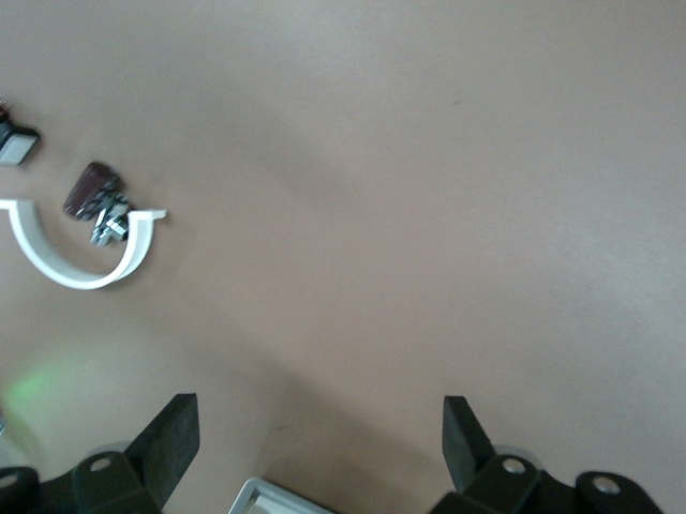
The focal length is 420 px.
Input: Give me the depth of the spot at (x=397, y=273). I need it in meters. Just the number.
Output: 0.396
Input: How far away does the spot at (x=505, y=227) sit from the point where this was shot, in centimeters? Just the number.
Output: 36.4
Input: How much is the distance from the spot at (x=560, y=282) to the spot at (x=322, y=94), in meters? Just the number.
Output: 0.269
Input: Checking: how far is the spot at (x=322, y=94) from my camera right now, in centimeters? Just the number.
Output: 37.0
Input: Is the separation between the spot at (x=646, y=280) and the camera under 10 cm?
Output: No.
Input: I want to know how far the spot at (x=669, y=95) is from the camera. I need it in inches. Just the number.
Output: 12.4
